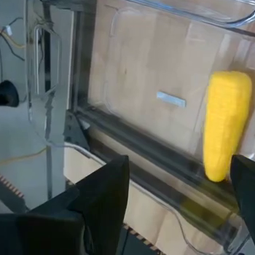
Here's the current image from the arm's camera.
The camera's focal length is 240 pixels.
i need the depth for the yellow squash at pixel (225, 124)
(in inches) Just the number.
9.1
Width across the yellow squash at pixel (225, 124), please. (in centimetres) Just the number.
4.0
